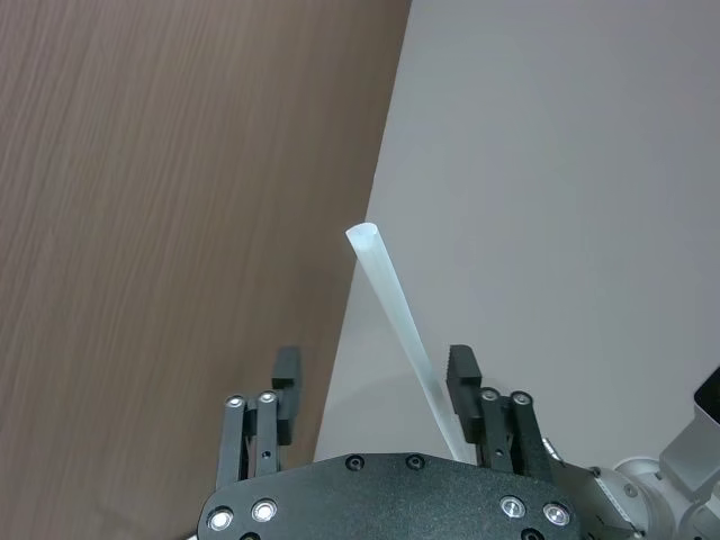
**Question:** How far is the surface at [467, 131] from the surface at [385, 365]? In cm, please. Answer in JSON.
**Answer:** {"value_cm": 45}

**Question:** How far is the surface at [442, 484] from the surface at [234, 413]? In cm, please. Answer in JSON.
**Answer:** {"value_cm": 7}

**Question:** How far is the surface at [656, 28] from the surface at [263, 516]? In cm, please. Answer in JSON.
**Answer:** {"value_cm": 88}

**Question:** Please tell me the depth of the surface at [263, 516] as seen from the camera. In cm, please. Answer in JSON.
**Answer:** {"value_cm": 12}

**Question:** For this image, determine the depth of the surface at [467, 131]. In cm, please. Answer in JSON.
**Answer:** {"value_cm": 79}

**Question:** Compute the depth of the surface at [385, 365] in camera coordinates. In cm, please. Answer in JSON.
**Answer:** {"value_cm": 81}

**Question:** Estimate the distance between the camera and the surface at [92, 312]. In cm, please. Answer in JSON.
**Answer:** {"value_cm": 38}

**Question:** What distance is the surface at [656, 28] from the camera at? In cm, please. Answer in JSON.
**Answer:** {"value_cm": 69}

